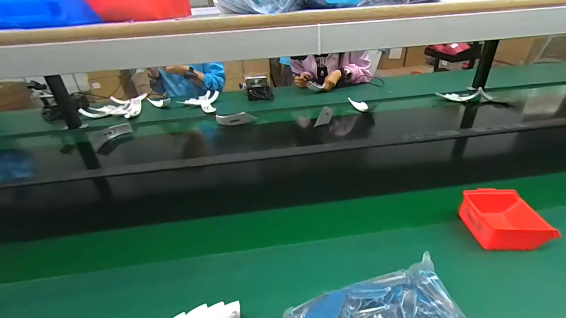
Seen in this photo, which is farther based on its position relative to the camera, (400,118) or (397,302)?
(400,118)

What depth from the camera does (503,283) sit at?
1.903 ft

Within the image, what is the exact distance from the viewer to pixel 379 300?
38.3 cm

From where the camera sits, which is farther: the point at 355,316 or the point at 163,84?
the point at 163,84

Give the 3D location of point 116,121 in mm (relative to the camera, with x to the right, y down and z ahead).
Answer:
(-752, -168, 1255)

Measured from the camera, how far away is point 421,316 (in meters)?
0.366

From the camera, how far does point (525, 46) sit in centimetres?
180.8

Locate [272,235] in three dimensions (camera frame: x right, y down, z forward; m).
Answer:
(-0.025, 0.193, 0.702)

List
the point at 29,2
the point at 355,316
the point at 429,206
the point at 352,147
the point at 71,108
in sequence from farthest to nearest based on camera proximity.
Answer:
the point at 71,108 → the point at 352,147 → the point at 429,206 → the point at 29,2 → the point at 355,316

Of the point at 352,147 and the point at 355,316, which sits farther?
the point at 352,147

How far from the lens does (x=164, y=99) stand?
4.578ft

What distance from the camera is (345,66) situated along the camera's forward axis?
149.7 cm

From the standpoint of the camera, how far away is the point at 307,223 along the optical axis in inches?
28.07

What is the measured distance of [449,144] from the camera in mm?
1551

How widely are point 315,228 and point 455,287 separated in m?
0.328

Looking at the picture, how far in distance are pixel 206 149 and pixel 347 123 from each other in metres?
0.898

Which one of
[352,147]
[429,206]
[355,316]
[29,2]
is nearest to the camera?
[355,316]

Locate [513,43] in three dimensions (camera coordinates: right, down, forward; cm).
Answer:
(147.1, -73.7, 177.5)

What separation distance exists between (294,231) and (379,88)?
3.620ft

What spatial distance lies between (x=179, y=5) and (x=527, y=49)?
7.506 feet

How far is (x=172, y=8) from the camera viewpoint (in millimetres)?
449

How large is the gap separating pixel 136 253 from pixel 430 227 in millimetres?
808

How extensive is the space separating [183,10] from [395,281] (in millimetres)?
565
